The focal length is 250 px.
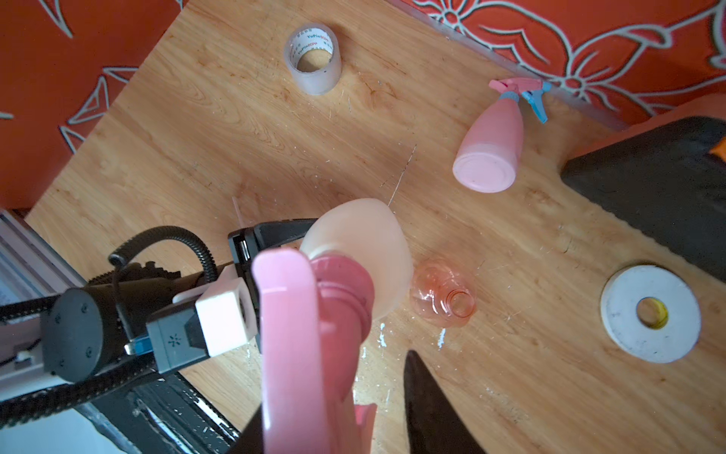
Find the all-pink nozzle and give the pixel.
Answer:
(290, 334)

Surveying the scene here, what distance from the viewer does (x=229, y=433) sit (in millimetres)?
399

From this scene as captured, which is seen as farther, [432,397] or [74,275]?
[74,275]

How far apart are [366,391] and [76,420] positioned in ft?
1.600

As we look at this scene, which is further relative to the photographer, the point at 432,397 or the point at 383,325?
the point at 383,325

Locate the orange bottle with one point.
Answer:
(443, 299)

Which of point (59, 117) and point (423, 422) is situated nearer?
point (423, 422)

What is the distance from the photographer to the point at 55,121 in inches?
19.27

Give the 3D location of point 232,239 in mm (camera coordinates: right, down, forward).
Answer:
(-103, 14, 213)

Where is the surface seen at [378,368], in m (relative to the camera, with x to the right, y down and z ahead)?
(0.036, 0.212, 0.393)

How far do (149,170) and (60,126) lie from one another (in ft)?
0.708

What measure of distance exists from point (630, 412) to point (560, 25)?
52.5 cm

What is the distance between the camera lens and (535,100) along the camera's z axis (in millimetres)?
404

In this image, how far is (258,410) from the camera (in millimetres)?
68

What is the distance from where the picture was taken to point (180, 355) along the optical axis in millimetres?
152

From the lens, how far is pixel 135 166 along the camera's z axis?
1.568ft

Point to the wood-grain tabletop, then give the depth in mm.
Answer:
(235,137), 467 mm

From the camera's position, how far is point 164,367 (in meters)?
0.154

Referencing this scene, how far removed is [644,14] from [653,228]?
0.255 meters

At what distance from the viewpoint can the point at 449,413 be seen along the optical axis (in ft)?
0.218
